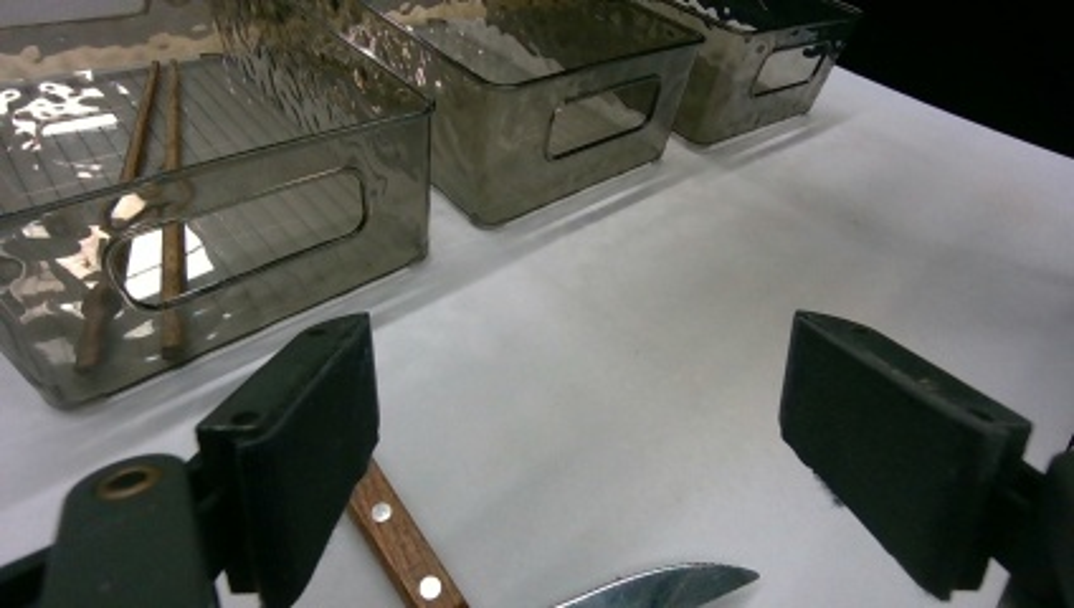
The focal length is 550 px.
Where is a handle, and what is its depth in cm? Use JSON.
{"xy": [381, 518], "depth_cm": 16.4}
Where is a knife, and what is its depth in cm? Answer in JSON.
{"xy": [718, 576], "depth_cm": 16.6}
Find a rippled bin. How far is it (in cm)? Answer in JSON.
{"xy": [158, 262], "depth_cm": 22.4}
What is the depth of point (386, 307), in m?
0.236
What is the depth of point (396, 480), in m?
0.182
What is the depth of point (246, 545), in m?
0.065
